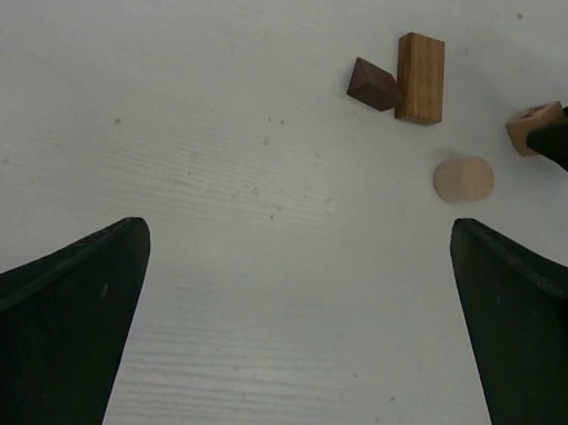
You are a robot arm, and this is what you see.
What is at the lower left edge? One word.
Gripper
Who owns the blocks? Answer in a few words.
Can't tell from the photo.
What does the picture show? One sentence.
A few small wooden blocks lie on a pale, speckled surface, with dark gripper fingers at the lower left and right edges.
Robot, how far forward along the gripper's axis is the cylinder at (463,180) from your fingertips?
The fingertips would draw level with the cylinder at (463,180) after a forward move of 5.3in.
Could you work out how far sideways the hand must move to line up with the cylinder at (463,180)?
The sideways correction needed to align the end effector with the cylinder at (463,180) is 4.0in right.
